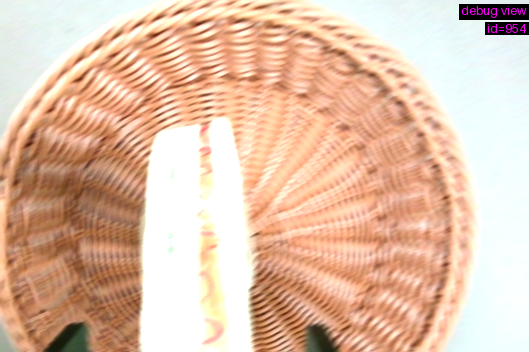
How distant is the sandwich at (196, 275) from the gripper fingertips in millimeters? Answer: roughly 24 mm
